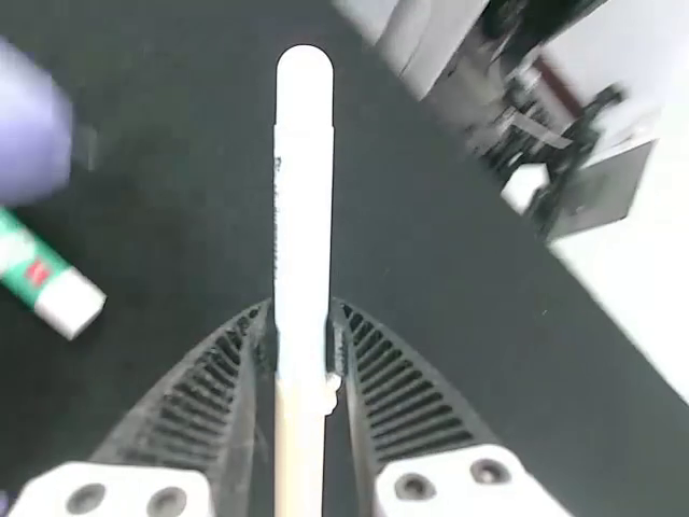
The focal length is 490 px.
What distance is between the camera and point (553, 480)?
0.33 m

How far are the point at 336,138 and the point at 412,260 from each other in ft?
0.31

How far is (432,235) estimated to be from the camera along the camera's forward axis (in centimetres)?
33.7

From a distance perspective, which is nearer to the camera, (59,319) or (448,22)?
(59,319)

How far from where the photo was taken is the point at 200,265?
265 millimetres

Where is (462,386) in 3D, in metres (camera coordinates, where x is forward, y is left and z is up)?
(0.319, -0.080, -0.086)

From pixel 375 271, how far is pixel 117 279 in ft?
0.49

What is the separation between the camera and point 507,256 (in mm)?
362

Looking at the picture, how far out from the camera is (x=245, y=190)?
11.26 inches

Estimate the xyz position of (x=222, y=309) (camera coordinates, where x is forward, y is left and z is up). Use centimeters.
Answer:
(26.5, 6.3, -3.0)

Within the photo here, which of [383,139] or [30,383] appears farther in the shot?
[383,139]

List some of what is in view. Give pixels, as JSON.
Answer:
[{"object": "white pen", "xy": [303, 183]}]

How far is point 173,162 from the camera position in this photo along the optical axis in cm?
27.1

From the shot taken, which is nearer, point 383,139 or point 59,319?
point 59,319

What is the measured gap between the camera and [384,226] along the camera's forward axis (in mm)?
322

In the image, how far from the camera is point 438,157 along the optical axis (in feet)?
1.17

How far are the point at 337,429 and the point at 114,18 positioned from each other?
0.26 meters

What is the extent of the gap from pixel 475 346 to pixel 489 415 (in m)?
0.04
